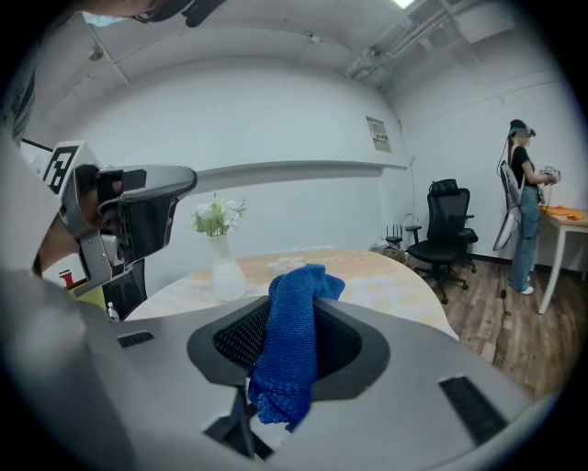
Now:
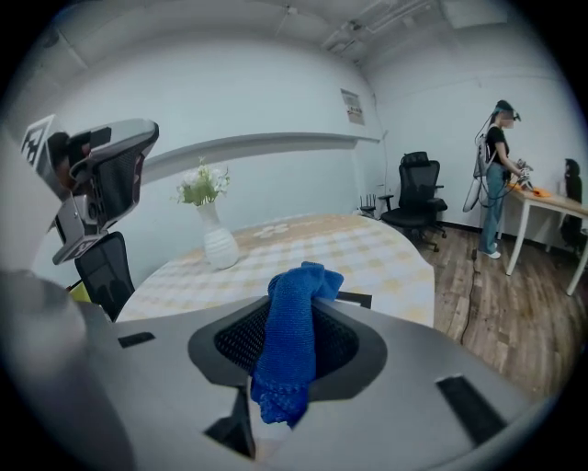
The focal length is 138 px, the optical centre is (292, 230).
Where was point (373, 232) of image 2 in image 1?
[395, 280]
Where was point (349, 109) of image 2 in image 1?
[375, 137]
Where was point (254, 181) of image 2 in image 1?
[277, 207]
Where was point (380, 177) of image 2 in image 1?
[408, 206]
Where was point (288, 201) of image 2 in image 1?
[310, 229]
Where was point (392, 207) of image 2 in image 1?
[420, 239]
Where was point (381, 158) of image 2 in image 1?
[408, 186]
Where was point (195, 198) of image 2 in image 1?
[206, 229]
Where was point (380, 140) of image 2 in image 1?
[407, 167]
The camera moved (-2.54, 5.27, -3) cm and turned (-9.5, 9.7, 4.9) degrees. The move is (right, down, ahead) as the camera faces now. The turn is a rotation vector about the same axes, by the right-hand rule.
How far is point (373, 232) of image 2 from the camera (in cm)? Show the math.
In image 1: (395, 280)
Lens distortion: too large to triangulate
Depth by eye ≈ 40.7 cm
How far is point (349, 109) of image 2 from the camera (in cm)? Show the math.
In image 1: (375, 137)
Lens distortion: too large to triangulate
Depth by eye ≈ 149.2 cm
